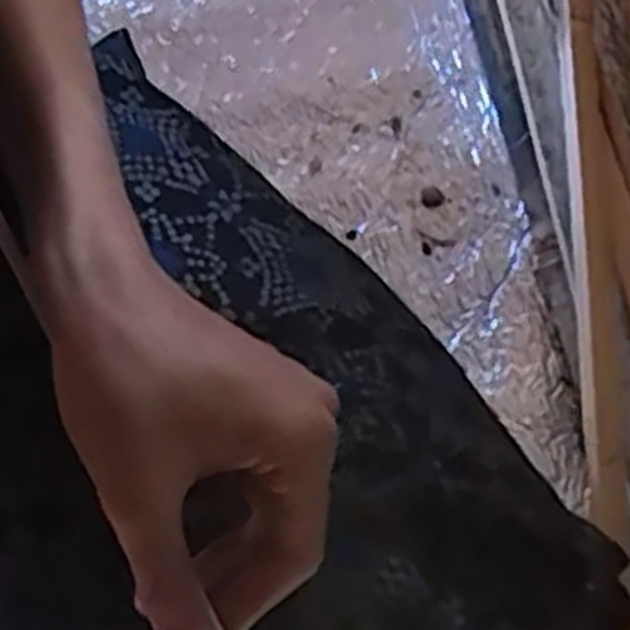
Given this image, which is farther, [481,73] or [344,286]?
[481,73]

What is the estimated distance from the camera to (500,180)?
55.4 cm

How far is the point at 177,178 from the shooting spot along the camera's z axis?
409mm

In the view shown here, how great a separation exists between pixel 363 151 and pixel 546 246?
10.9 cm

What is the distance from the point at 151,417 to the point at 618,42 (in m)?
0.388

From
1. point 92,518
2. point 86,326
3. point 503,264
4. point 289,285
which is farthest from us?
point 503,264

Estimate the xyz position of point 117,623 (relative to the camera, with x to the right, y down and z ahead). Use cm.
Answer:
(-6.5, 10.2, 35.4)

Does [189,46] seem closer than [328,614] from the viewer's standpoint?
No

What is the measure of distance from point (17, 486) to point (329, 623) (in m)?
0.112

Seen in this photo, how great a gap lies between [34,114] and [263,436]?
0.421 feet

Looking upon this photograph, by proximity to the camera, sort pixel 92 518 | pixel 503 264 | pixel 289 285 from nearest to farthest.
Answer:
pixel 92 518
pixel 289 285
pixel 503 264

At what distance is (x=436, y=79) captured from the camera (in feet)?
1.903

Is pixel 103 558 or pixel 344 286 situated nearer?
pixel 103 558

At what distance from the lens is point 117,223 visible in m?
0.339

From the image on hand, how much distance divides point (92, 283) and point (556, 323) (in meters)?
0.276

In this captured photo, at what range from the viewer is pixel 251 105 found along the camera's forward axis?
57.7 centimetres

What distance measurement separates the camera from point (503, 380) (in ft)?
1.700

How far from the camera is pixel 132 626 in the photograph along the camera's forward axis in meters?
0.355

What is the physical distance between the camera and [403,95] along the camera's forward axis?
22.79 inches

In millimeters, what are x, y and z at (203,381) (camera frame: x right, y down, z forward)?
(-34, 20, 321)

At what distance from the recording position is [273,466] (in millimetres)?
322

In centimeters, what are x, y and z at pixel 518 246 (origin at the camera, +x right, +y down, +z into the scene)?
(10.3, -3.5, 54.3)

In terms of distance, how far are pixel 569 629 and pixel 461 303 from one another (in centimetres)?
19.3
